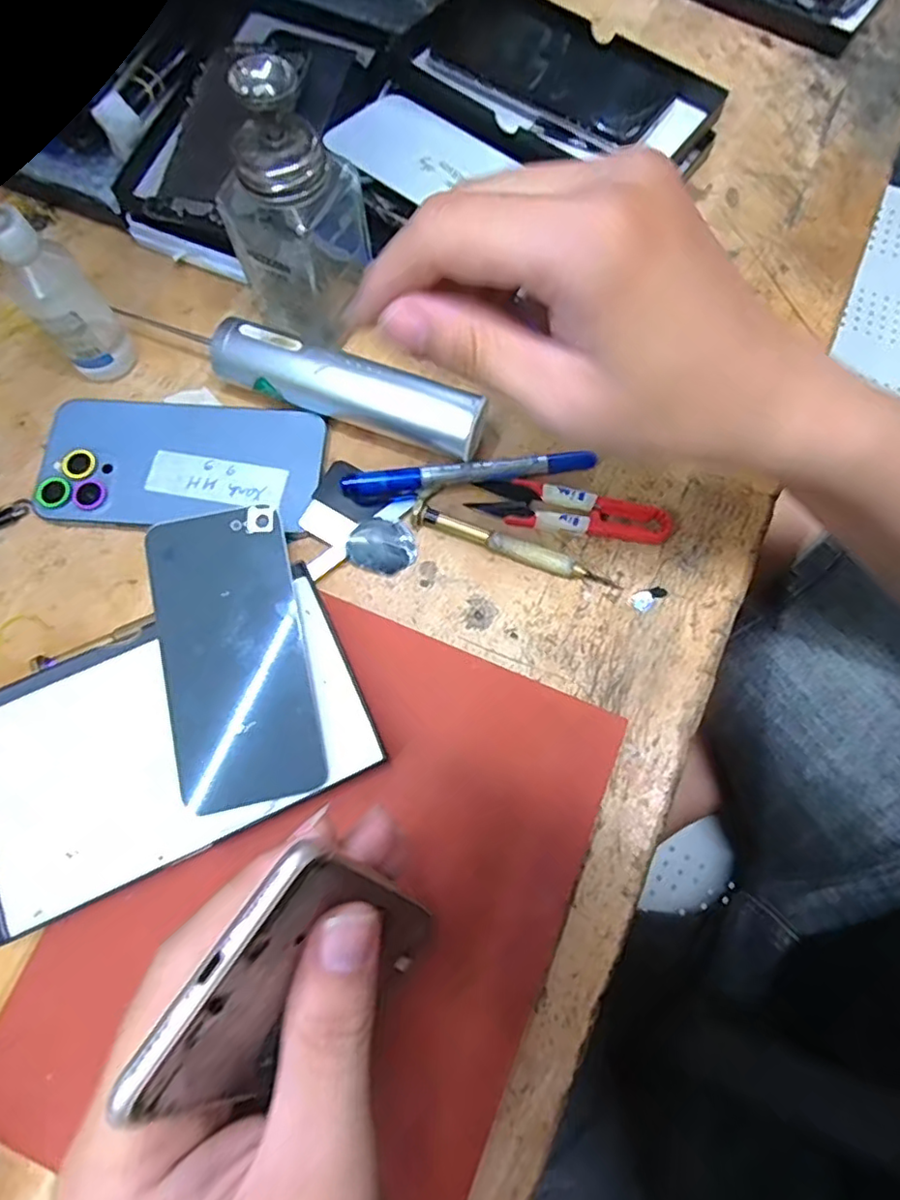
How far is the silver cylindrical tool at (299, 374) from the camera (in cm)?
32.1
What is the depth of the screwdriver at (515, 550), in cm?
31.2
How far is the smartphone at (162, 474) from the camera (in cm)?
32.2
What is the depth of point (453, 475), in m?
0.310
